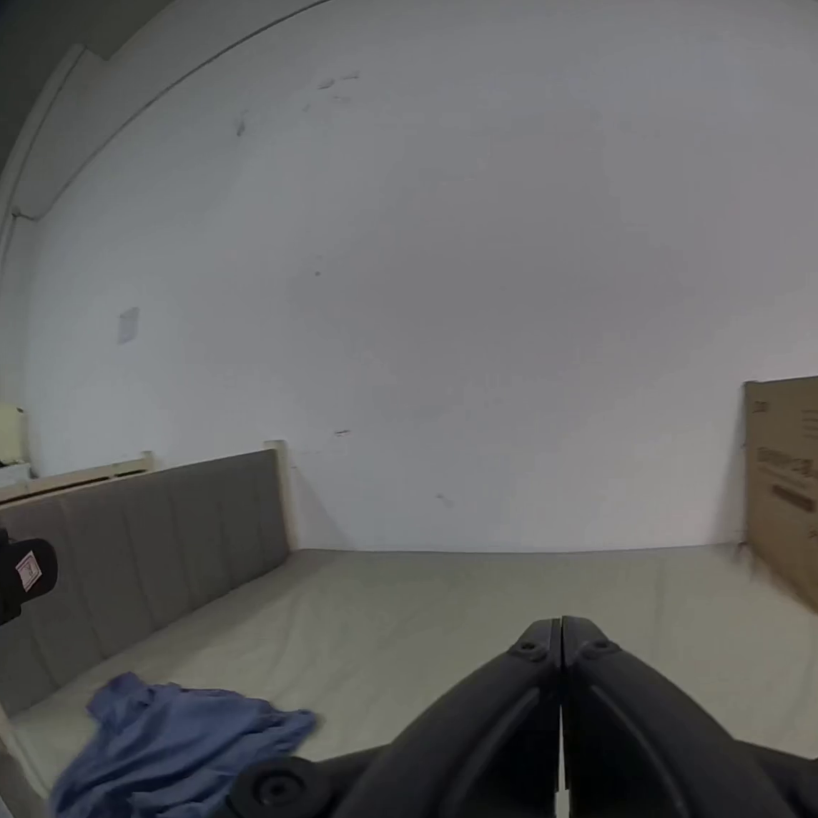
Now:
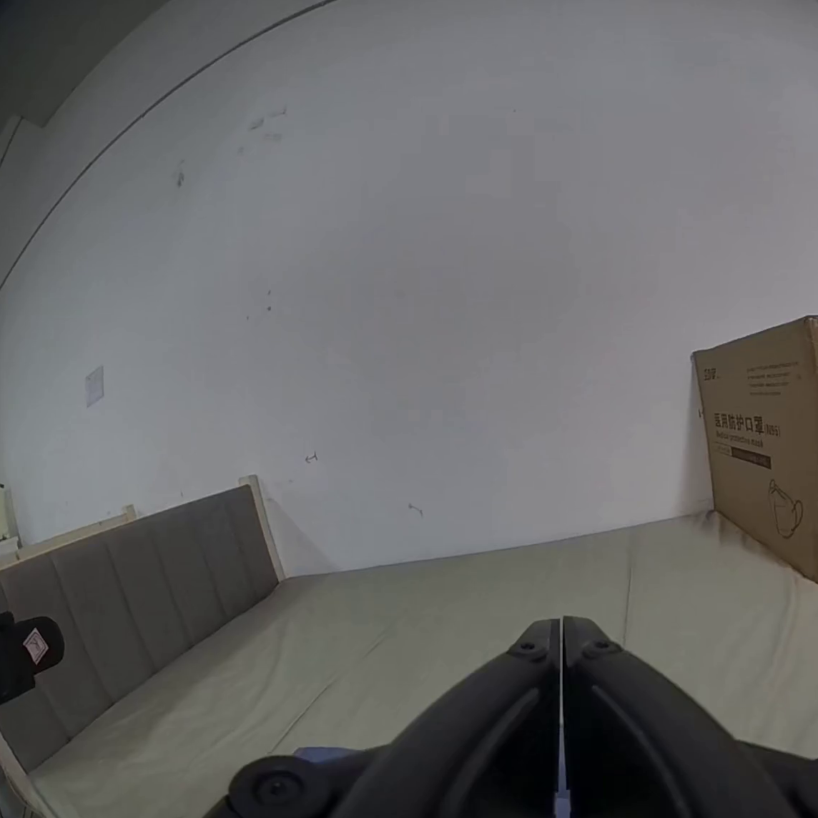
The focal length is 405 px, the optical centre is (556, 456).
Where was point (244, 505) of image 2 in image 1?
[267, 470]
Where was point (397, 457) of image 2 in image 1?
[433, 445]
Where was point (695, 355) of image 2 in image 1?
[747, 385]
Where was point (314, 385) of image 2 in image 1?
[358, 358]
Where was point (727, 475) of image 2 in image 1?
[765, 511]
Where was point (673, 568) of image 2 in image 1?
[702, 599]
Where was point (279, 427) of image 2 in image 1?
[315, 395]
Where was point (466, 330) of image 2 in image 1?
[522, 326]
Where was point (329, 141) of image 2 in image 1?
[403, 114]
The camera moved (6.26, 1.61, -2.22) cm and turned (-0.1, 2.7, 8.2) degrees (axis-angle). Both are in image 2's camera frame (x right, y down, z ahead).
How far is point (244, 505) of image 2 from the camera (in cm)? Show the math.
In image 1: (267, 470)
Lens distortion: too large to triangulate
Estimated depth ≈ 107.5 cm
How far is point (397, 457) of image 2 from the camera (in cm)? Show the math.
In image 1: (433, 445)
Lens distortion: too large to triangulate
Estimated depth ≈ 118.7 cm
